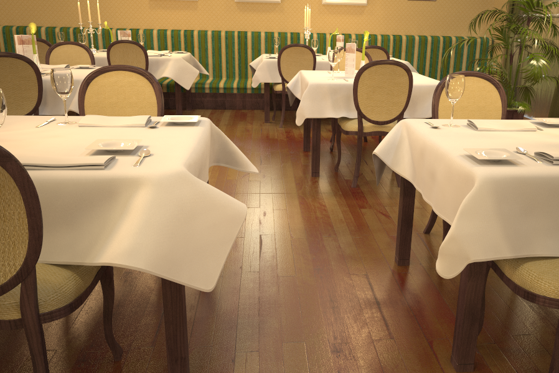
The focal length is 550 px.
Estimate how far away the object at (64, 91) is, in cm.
232.7
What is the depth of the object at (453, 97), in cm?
250.1
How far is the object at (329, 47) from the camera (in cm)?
703.4
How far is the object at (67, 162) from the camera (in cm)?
172.1
